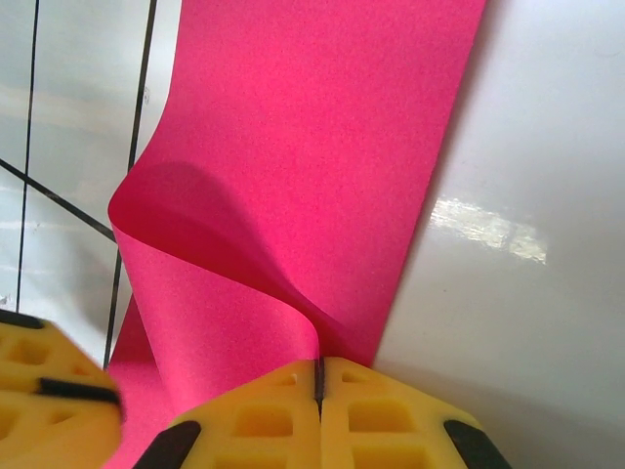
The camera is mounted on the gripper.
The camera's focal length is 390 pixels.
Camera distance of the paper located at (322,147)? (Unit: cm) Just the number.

9.1

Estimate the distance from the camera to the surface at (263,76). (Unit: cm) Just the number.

10.0

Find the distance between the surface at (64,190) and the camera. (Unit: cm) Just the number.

17.7

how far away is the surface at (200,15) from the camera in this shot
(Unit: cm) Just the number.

11.3

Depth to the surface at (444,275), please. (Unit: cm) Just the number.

7.8

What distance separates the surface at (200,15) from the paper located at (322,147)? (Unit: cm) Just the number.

6.1

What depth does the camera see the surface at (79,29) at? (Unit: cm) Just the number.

16.0

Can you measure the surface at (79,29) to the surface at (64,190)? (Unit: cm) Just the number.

6.9

